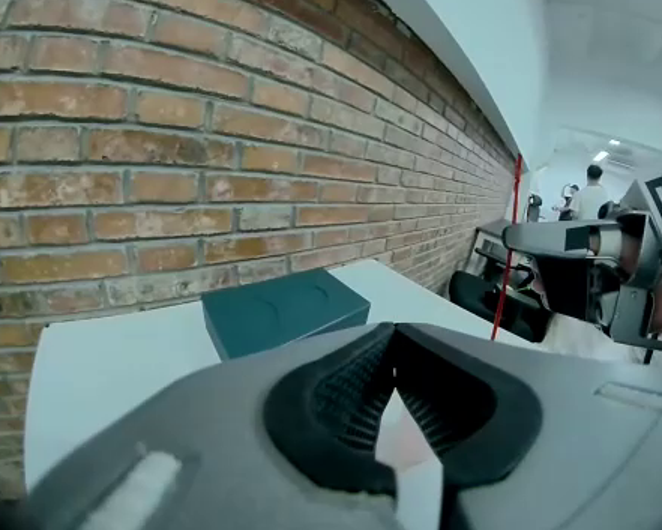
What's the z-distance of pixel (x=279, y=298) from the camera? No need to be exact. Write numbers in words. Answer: Three hundred ninety-five millimetres
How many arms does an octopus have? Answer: Eight arms
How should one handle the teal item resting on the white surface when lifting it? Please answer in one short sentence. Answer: Grip it firmly by its opposite sides and keep it level while lifting.
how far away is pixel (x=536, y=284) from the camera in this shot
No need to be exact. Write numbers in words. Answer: One hundred eighty millimetres
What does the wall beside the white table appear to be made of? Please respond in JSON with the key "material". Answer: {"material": "brick"}
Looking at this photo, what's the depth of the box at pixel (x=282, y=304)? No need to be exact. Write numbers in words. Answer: Three hundred eighty-three millimetres
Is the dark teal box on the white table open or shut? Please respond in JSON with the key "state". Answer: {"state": "shut"}
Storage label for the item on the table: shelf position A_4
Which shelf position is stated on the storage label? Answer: A_4
